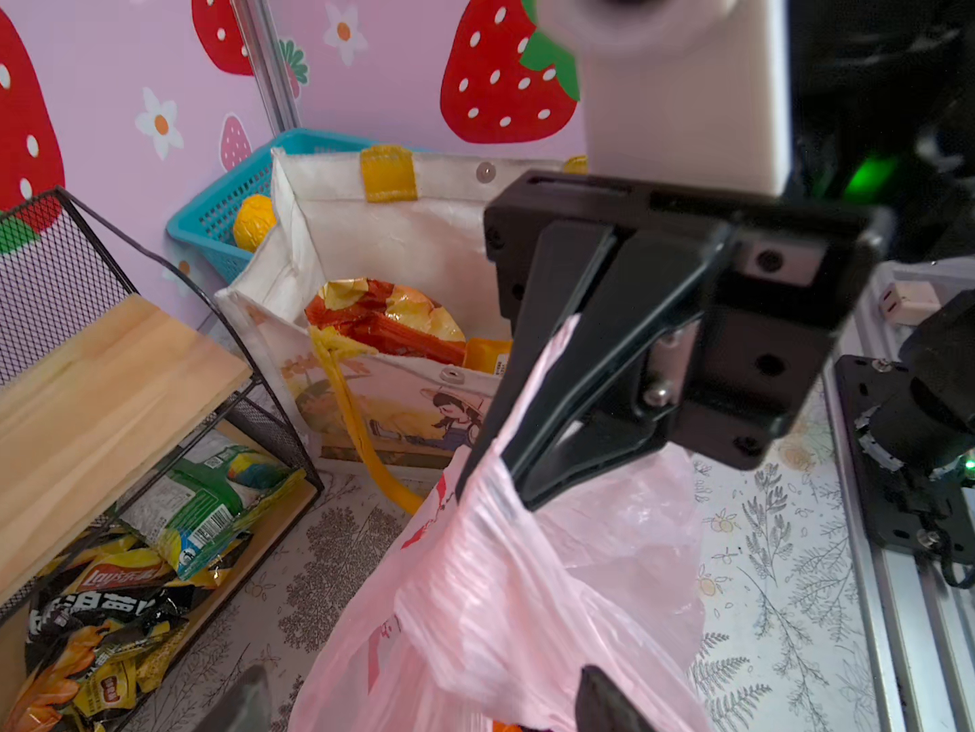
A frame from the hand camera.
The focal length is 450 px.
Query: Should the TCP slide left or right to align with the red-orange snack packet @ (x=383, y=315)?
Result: Hmm, left.
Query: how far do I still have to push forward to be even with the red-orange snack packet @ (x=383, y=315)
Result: Close to 28.1cm.
